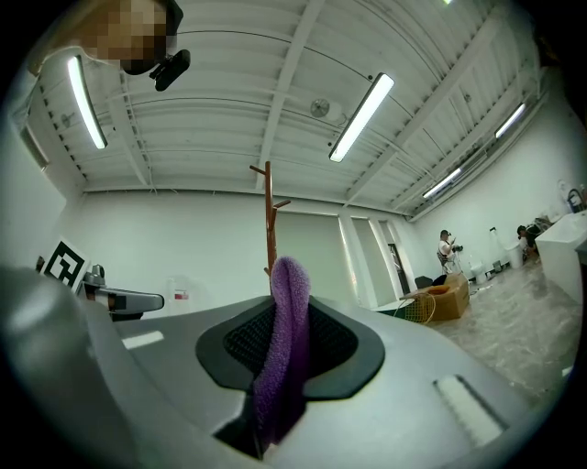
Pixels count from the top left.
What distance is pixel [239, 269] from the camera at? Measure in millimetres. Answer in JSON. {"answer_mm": 1667}
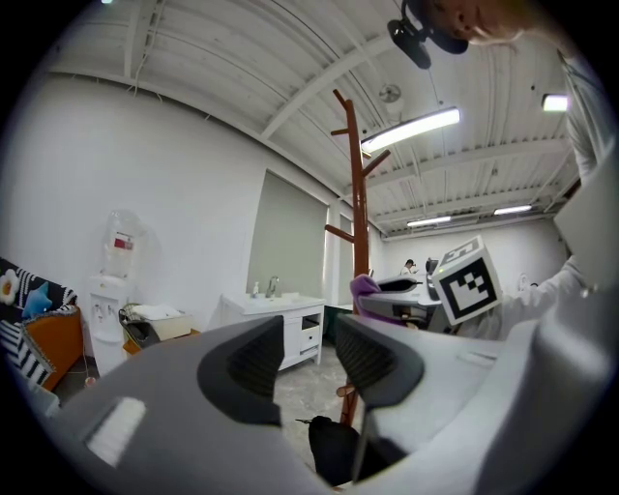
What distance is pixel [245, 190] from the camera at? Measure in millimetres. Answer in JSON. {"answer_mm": 1519}
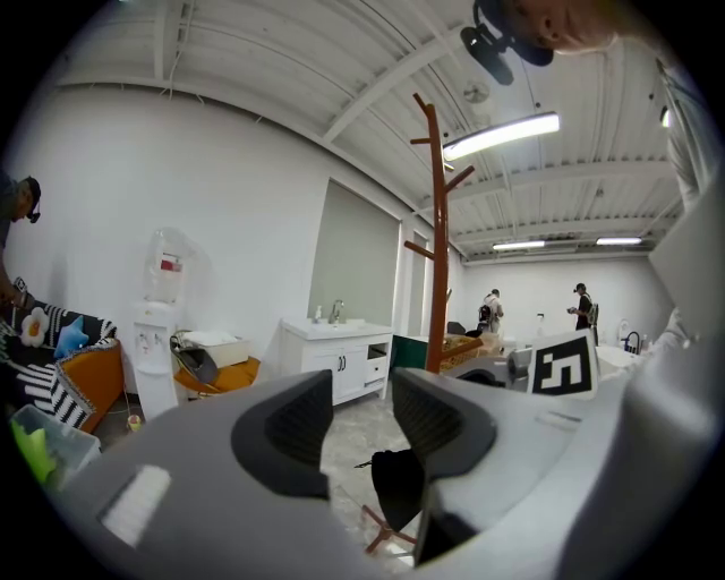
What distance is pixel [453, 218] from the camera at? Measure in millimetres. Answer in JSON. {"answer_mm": 2951}
